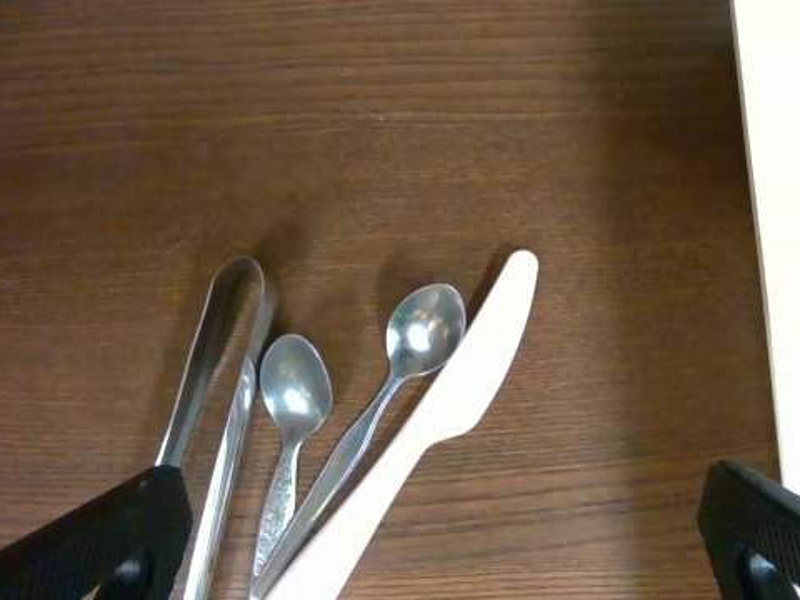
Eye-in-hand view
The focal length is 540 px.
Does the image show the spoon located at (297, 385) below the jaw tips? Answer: Nope.
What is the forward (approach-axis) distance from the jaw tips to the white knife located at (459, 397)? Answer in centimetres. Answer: Around 10.0cm.
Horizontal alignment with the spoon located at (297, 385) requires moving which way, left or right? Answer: Left.
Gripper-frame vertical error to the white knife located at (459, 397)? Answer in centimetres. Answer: Down by 5.2cm.
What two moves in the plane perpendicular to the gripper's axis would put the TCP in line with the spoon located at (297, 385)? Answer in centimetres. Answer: Left by 5.3cm, then down by 4.1cm.
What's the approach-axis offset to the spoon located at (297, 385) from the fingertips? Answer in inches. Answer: Around 3.6in.
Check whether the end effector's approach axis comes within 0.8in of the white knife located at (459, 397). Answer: Nope.
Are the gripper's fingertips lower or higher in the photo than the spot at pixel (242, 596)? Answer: Higher.
